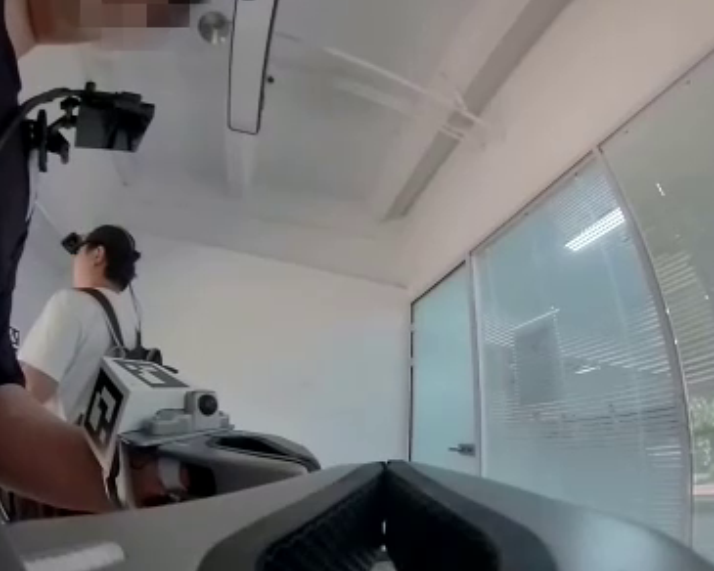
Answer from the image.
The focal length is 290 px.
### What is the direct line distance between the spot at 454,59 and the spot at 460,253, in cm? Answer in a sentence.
The Euclidean distance from the spot at 454,59 to the spot at 460,253 measures 127.8 centimetres.

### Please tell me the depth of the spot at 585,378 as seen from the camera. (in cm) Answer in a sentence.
The distance from the camera to the spot at 585,378 is 90.0 centimetres.

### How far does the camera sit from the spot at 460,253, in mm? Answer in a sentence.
In camera coordinates, the spot at 460,253 has a depth of 1932 millimetres.

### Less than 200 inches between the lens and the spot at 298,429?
Yes

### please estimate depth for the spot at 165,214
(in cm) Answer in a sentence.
The spot at 165,214 sits 237.5 centimetres from the camera.

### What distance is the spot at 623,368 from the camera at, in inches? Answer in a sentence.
Along the camera's viewing axis, the spot at 623,368 is 30.2 inches out.

